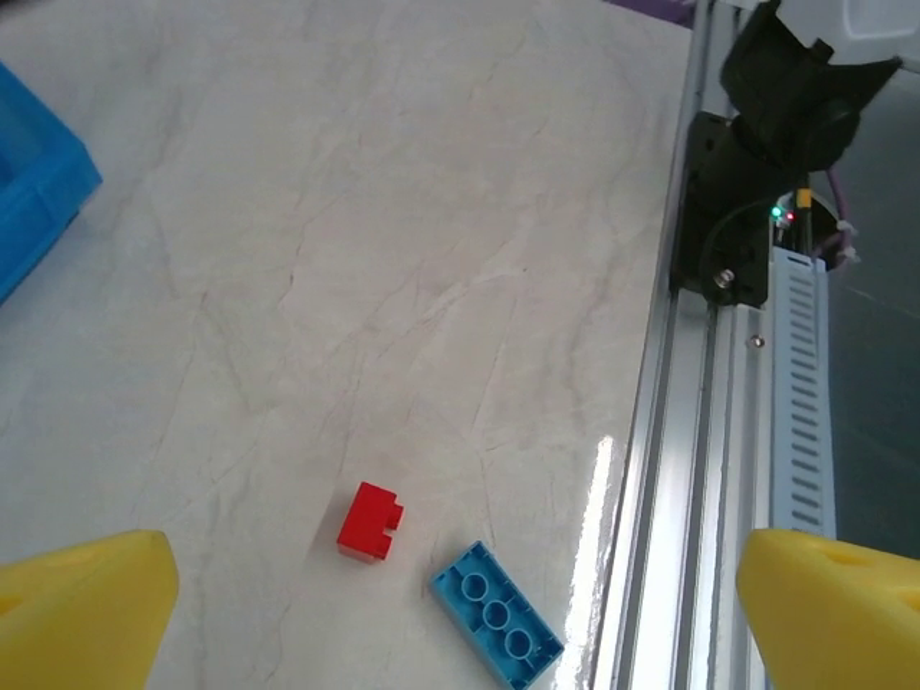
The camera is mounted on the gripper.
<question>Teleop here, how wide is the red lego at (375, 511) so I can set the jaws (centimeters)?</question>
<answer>Best guess: 2.0 cm.</answer>
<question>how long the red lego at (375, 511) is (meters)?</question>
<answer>0.035 m.</answer>
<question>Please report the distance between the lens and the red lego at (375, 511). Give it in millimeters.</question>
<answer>Around 275 mm.</answer>
